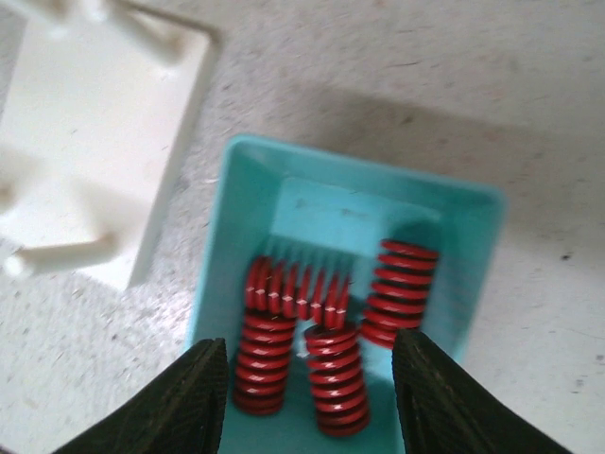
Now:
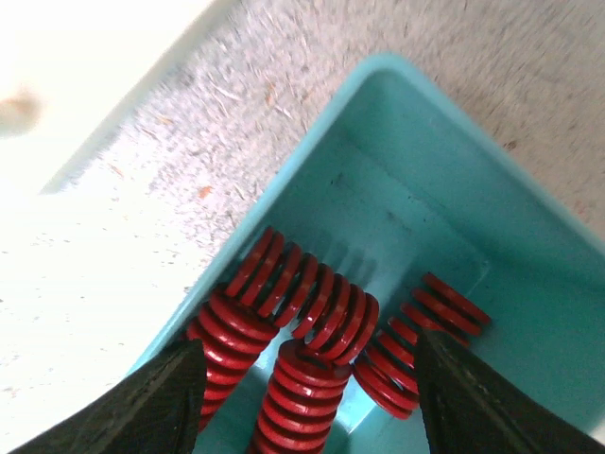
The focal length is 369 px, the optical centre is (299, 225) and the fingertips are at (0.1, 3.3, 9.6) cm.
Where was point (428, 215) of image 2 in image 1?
[372, 198]
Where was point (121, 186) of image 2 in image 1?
[173, 263]
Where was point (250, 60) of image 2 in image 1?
[215, 154]
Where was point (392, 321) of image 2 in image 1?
[372, 282]
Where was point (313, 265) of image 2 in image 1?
[301, 268]
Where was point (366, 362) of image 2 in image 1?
[365, 322]
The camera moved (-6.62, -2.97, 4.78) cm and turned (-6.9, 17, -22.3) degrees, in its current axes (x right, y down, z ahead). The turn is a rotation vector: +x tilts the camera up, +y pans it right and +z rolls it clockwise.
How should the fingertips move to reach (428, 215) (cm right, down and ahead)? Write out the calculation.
In image 1: (372, 198)
Lens distortion: small
Corrected for the turn = (372, 198) rotated by (6.9, -17, 22.3) degrees = (278, 163)
Shift in x = 278 - 428 = -150 px
Pixels from centre = 278 - 299 = -21 px
Depth = (focal length * move right - pixels from centre * move ahead) / shift = (369 * (-6.62) - (-21) * 4.78) / (-150) = (-2442.78 - (-100.38)) / (-150) = -2342.4 / (-150) = 15.6 cm
Right of the camera = (x - centre x) * depth / focal length = (428 - 299) * 15.6 / 369 = 5.5 cm
Down from the camera = (y - centre y) * depth / focal length = (215 - 225) * 15.6 / 369 = -0.4 cm
Offset = (right, down, depth) - fingertips = (5.5, -0.4, 15.6) - (0.1, 3.3, 9.6) = (5.4, -3.7, 6.0) cm
Would closing now pinch that exact spot? no
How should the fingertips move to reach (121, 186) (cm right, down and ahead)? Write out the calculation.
In image 1: (173, 263)
Lens distortion: small
Corrected for the turn = (173, 263) rotated by (6.9, -17, 22.3) degrees = (38, 139)
Shift in x = 38 - 121 = -83 px
Pixels from centre = 38 - 299 = -261 px
Depth = (focal length * move right - pixels from centre * move ahead) / shift = (369 * (-6.62) - (-261) * 4.78) / (-83) = (-2442.78 - (-1247.58)) / (-83) = -1195.2 / (-83) = 14.4 cm
Right of the camera = (x - centre x) * depth / focal length = (121 - 299) * 14.4 / 369 = -6.9 cm
Down from the camera = (y - centre y) * depth / focal length = (186 - 225) * 14.4 / 369 = -1.5 cm
Offset = (right, down, depth) - fingertips = (-6.9, -1.5, 14.4) - (0.1, 3.3, 9.6) = (-7.0, -4.8, 4.8) cm
Would closing now pinch that exact spot? no
